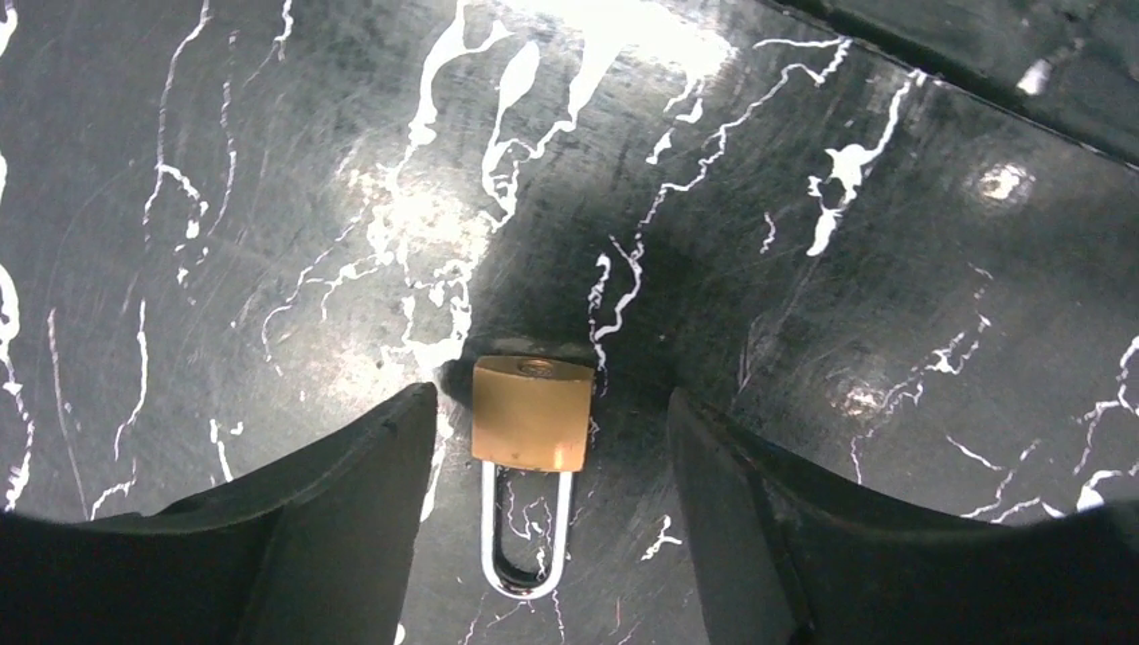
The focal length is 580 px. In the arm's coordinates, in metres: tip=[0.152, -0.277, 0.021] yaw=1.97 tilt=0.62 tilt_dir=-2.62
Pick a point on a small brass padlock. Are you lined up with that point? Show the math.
Small brass padlock: pixel (532, 413)
Where the gripper would land, going straight down: (549, 396)
Offset right in the picture: about -0.004 m
Offset up in the picture: about -0.002 m
Picture right, in the arm's axes = (cos(yaw), sin(yaw)) = (cos(1.97), sin(1.97)) = (-0.389, 0.921)
Picture up, in the arm's axes = (-sin(yaw), cos(yaw)) = (-0.921, -0.389)
Move = offset right * picture right + offset up * picture up = -0.004 * (-0.389, 0.921) + (-0.002) * (-0.921, -0.389) = (0.003, -0.003) m
Target = tip + move = (0.152, -0.277) + (0.003, -0.003) = (0.155, -0.280) m
Length of the move = sqrt(0.003^2 + (-0.003)^2) = 0.004 m
Lined up (within 0.02 m)? 0.004 < 0.02, so yes
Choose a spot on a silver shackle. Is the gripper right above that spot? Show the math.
Silver shackle: pixel (524, 536)
Where the gripper would land, going straight down: (549, 396)
Offset right in the picture: about -0.009 m
Offset up in the picture: about -0.046 m
Picture right, in the arm's axes = (cos(yaw), sin(yaw)) = (cos(1.97), sin(1.97)) = (-0.389, 0.921)
Picture up, in the arm's axes = (-sin(yaw), cos(yaw)) = (-0.921, -0.389)
Move = offset right * picture right + offset up * picture up = -0.009 * (-0.389, 0.921) + (-0.046) * (-0.921, -0.389) = (0.046, 0.010) m
Target = tip + move = (0.152, -0.277) + (0.046, 0.010) = (0.198, -0.267) m
Length of the move = sqrt(0.046^2 + 0.010^2) = 0.047 m
Lined up (within 0.02 m)? 0.047 >= 0.02, so no
